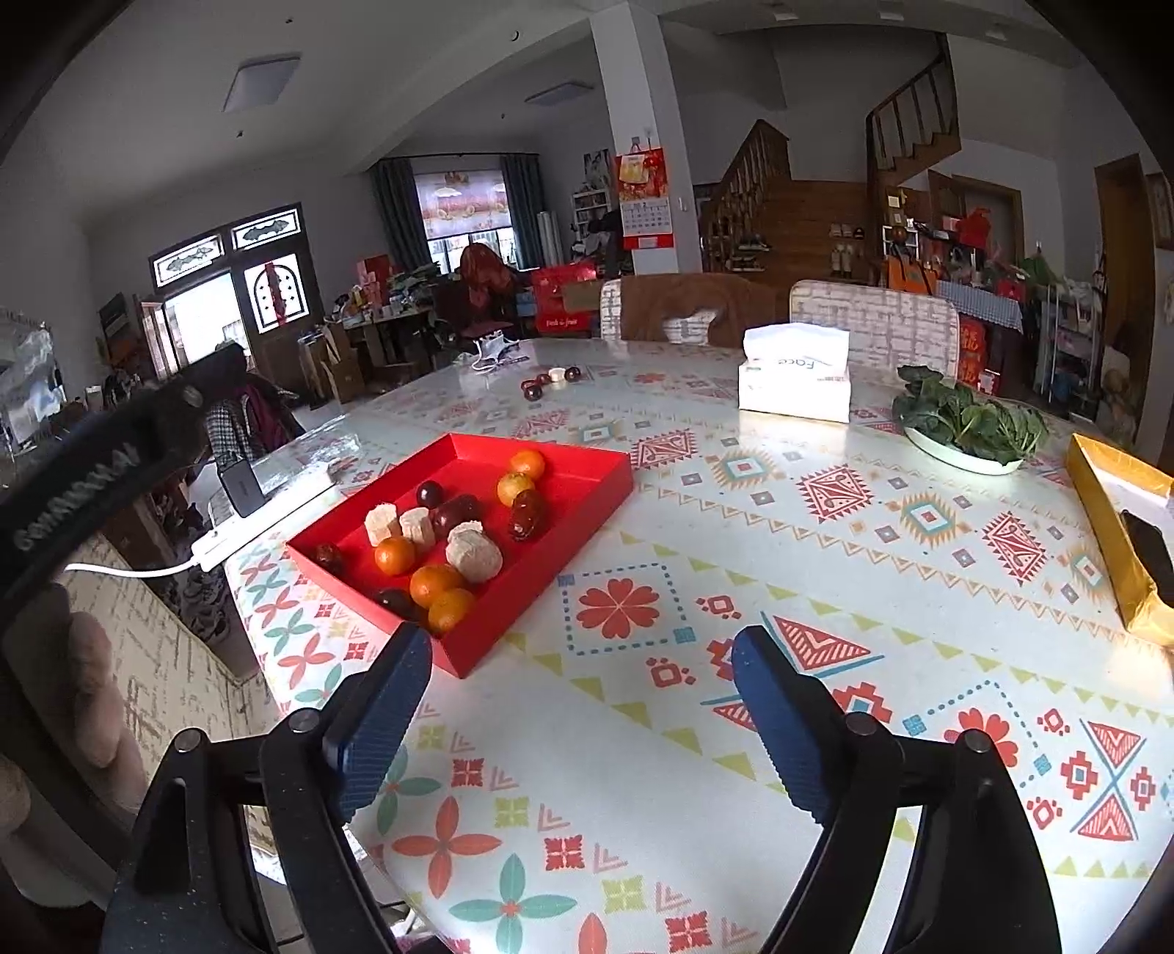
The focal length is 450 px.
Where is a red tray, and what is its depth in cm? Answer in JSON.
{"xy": [588, 507], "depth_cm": 34.7}
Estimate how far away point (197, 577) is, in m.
1.607
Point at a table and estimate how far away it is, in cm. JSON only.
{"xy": [734, 771], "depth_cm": 18.1}
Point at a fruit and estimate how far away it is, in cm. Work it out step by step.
Location: (456, 544)
Edge pixels: (454, 568), (492, 540)
Apparent size = √((492 - 454)² + (568 - 540)²) = 47 px
Actual size ≈ 3.4 cm
Depth = focal length · actual size / apparent size = 450 · 3.4 / 47 = 32.6 cm
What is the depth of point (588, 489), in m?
0.418
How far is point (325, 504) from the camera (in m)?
0.495
